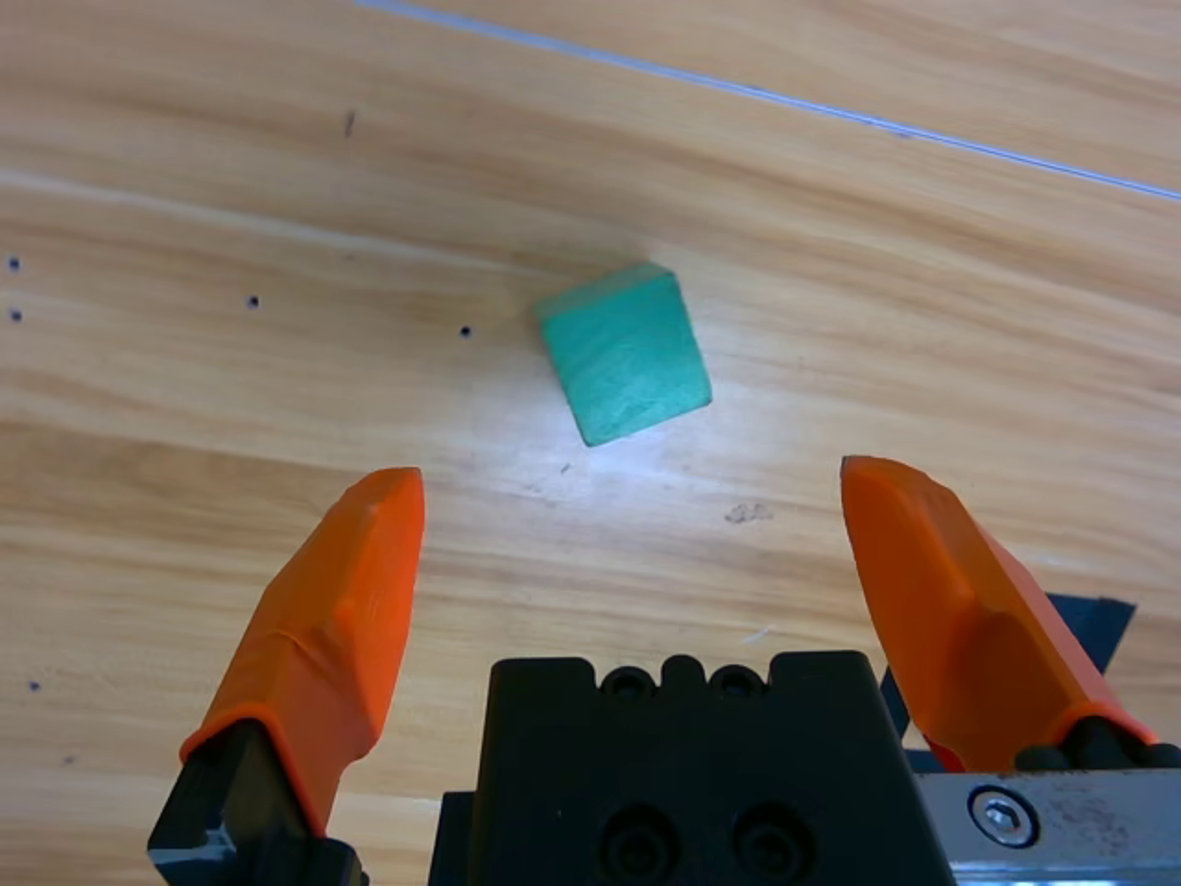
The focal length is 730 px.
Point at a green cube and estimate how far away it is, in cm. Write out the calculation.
Pixel: (617, 333)
Endpoints: (560, 376), (691, 328)
Size in pixels = sqrt((691 - 560)**2 + (376 - 328)**2) = 140 px
Real size ~ 3.9 cm
Depth = focal length * real size / size in pixels = 730 * 3.9 / 140 = 20.3 cm
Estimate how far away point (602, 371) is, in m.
0.206
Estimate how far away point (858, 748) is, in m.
0.070
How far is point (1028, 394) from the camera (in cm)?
26.8
